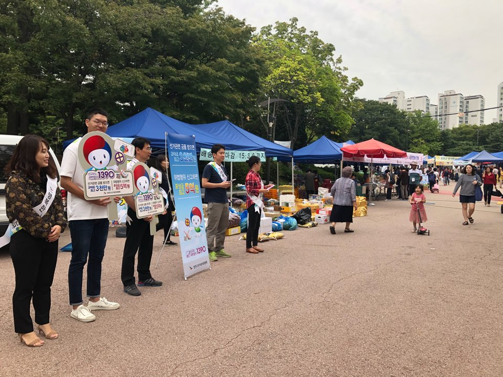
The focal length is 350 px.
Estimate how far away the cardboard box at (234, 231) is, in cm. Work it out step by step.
Opposite edges: (226, 232), (240, 229)
Real size ≈ 36.7 cm
Size in the image = sqrt((240 - 226)^2 + (232 - 229)^2) = 14 px
Depth = focal length * real size / size in the image = 350 * 36.7 / 14 = 917.5 cm
